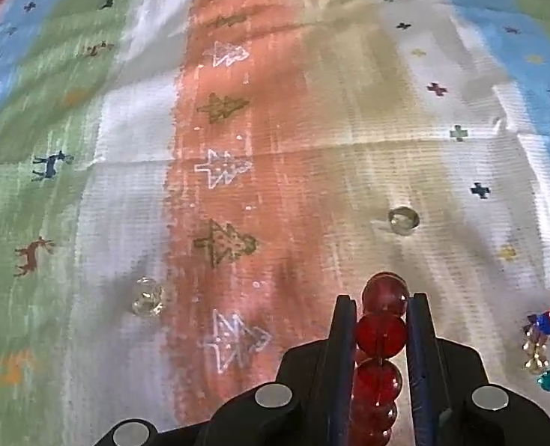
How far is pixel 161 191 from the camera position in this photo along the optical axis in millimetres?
326

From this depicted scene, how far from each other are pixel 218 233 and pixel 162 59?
0.682 ft

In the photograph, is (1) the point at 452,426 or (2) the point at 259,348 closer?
(1) the point at 452,426

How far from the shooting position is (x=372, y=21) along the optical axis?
457 millimetres

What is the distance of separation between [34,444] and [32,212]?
16.7cm

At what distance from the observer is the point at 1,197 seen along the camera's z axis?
1.054 ft

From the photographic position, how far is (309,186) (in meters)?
0.330

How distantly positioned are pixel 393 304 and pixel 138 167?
0.268 m

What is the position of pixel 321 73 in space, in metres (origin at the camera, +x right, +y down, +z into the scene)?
(0.039, -0.136, 0.404)

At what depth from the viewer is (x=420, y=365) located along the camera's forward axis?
8.6cm

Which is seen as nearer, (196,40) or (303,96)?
(303,96)

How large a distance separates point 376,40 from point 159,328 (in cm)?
34.6

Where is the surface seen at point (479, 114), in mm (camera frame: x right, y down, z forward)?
(176, -96, 366)

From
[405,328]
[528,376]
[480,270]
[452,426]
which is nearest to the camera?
[452,426]

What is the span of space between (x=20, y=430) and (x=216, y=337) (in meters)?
0.138

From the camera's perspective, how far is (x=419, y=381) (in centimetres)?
8.3

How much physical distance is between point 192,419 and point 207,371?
0.029 meters

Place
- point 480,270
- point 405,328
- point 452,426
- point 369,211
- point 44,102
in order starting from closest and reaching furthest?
point 452,426 < point 405,328 < point 480,270 < point 369,211 < point 44,102

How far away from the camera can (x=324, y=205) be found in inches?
12.59

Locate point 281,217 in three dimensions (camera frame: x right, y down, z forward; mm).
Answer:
(4, -4, 316)

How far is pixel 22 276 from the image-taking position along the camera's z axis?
285 mm

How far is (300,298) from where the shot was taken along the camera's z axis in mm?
280
